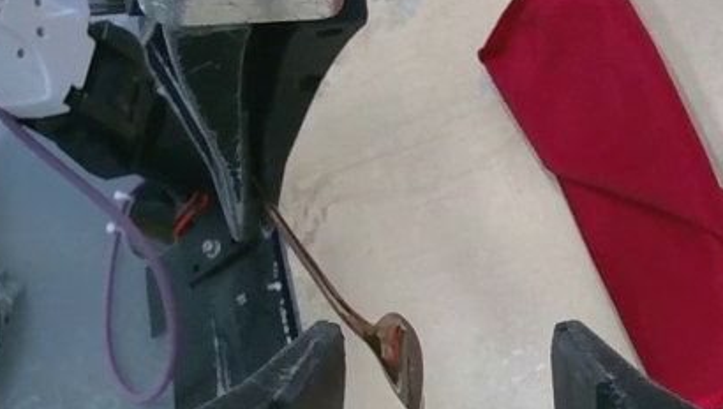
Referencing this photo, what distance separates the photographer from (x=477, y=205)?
0.449 m

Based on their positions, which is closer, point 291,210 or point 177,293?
point 291,210

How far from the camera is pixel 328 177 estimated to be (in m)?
0.541

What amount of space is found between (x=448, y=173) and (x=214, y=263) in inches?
7.94

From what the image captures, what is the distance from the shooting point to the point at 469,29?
0.505m

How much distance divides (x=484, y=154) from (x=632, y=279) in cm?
13.9

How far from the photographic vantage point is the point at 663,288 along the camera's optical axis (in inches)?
13.10

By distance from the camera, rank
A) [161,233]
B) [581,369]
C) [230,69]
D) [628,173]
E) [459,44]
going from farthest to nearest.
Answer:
1. [161,233]
2. [459,44]
3. [628,173]
4. [230,69]
5. [581,369]

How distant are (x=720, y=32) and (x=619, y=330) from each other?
0.541 feet

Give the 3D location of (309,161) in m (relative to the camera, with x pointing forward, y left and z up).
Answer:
(0.563, 0.036, 0.030)

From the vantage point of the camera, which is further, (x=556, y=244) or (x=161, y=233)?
(x=161, y=233)

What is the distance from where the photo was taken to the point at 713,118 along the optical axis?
1.217 feet

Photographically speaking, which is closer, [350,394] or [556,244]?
[556,244]

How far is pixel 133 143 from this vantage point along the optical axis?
0.536 meters

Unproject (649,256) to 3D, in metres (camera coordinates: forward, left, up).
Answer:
(0.343, -0.134, -0.024)

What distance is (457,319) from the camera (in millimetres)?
428

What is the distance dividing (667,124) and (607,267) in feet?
0.247

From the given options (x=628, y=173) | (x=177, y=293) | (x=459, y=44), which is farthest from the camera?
(x=177, y=293)

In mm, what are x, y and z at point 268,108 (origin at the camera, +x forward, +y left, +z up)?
(259, 29, 31)

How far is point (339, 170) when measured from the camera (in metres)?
0.539

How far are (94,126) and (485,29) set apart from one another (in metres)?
0.257

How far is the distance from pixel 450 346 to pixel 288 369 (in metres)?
0.321

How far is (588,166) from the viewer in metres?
0.383
